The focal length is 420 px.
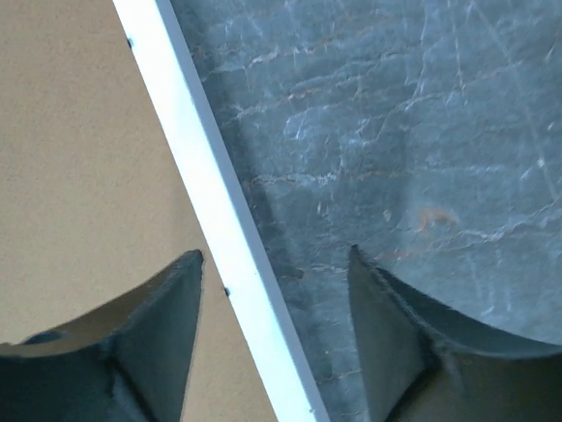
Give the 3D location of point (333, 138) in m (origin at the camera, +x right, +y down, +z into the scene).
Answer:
(0.025, -0.035, 0.202)

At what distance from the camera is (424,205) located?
0.661 ft

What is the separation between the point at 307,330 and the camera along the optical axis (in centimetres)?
21.8

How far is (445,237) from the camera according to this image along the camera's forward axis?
20.2 cm

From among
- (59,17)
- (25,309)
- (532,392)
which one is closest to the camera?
(532,392)

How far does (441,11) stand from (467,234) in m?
0.10

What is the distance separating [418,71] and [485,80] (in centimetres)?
3.0

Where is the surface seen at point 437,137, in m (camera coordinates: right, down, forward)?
(0.073, -0.034, 0.196)

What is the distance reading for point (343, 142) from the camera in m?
0.20

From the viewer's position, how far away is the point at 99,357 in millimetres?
65

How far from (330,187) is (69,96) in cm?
13.2

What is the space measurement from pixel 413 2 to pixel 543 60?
63 mm

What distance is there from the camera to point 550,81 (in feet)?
0.61

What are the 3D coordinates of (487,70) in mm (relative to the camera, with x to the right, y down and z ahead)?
(93, -64, 189)

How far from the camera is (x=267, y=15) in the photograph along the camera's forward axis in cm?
19.7

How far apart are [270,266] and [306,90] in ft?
0.29

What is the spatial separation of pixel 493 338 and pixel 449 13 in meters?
0.17

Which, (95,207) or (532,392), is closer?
(532,392)

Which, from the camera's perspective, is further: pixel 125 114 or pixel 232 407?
pixel 232 407

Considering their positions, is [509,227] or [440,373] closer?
[440,373]

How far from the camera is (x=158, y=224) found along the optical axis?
0.672 feet

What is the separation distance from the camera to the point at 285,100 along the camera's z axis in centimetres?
20.2

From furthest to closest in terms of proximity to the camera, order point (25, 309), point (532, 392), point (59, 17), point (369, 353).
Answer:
point (25, 309) > point (59, 17) > point (369, 353) > point (532, 392)
